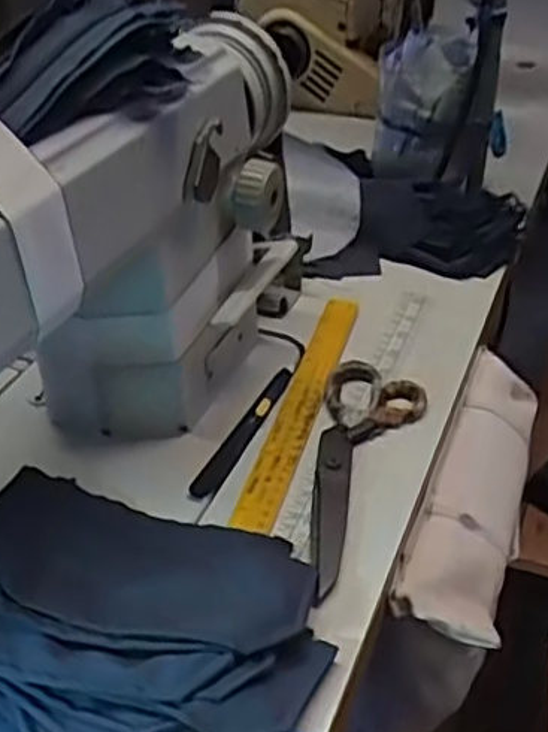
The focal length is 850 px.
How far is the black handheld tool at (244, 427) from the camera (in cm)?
55.3
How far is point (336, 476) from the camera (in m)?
0.515
